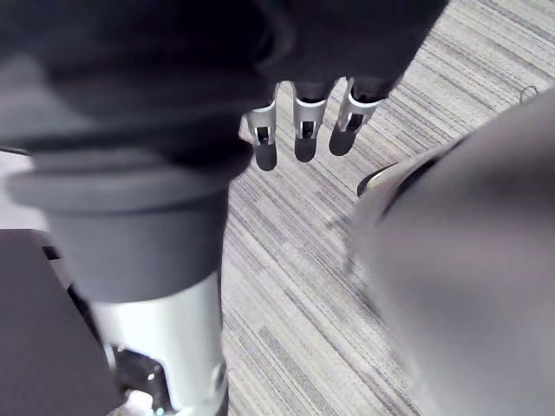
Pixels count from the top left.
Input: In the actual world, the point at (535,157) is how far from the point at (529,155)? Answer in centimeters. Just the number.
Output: 1
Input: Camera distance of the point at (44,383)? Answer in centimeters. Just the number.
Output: 44
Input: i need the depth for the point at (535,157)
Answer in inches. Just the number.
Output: 5
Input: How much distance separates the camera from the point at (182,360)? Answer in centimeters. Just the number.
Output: 5
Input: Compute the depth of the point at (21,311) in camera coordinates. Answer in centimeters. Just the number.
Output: 50
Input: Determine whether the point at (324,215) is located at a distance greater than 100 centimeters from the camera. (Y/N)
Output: N
